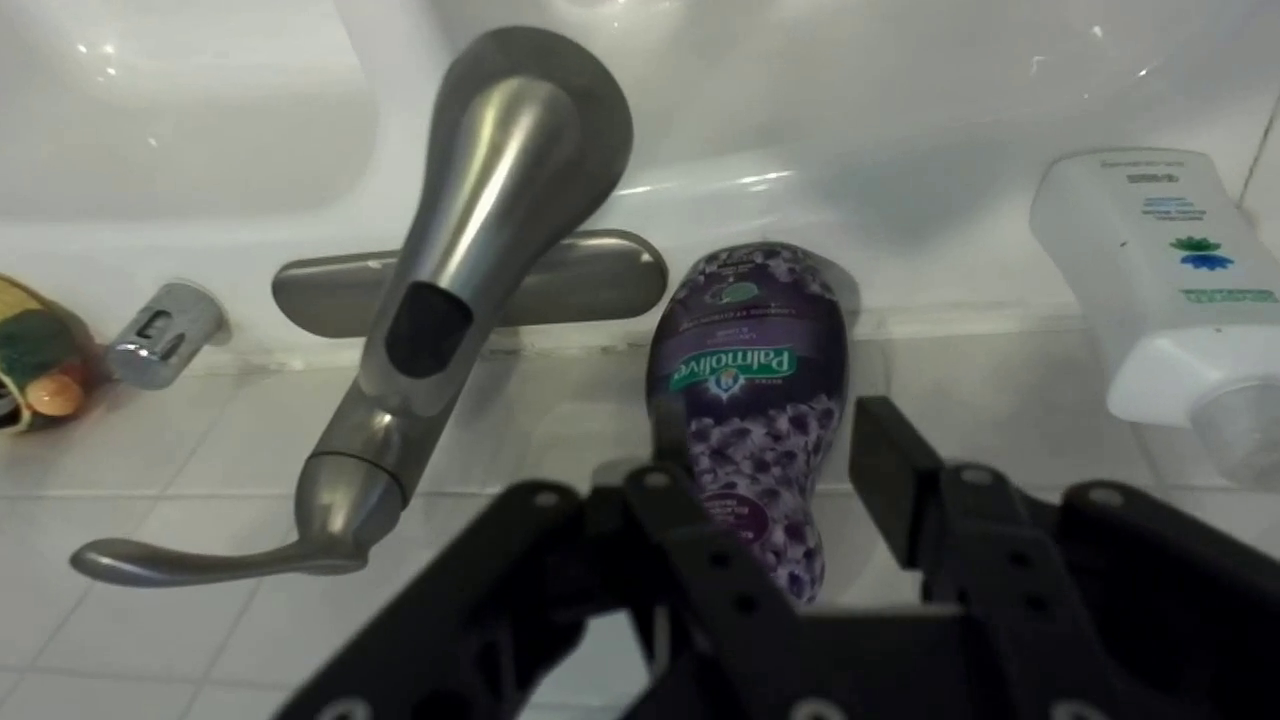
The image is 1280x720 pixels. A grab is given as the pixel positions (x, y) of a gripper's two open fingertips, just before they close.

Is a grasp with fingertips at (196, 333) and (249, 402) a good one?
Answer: No

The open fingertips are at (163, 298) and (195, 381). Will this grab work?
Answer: No

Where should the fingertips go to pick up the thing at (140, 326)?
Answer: [[131, 301], [193, 373]]

